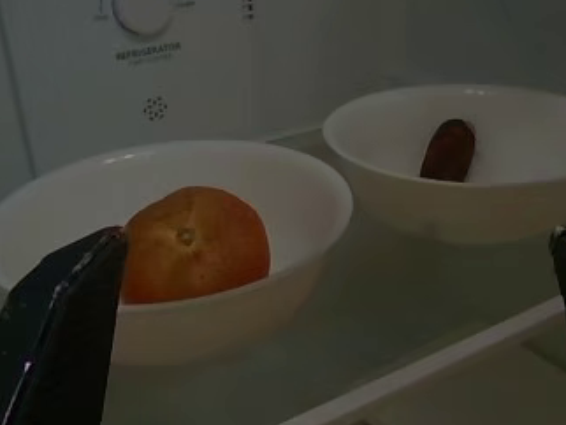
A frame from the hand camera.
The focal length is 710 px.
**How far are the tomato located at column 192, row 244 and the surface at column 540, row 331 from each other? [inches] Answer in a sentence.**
As the crow flies, the tomato located at column 192, row 244 to the surface at column 540, row 331 is 6 in.

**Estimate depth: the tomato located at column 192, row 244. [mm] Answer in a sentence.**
Relative to the camera, the tomato located at column 192, row 244 sits at a depth of 287 mm.

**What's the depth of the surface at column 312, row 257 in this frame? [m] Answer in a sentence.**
From where the picture was taken, the surface at column 312, row 257 is about 0.28 m away.

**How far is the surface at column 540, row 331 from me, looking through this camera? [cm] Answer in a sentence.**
In this image, the depth of the surface at column 540, row 331 is roughly 31 cm.

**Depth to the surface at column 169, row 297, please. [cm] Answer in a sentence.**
The distance from the camera to the surface at column 169, row 297 is 28 cm.

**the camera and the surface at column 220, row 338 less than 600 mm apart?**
Yes.

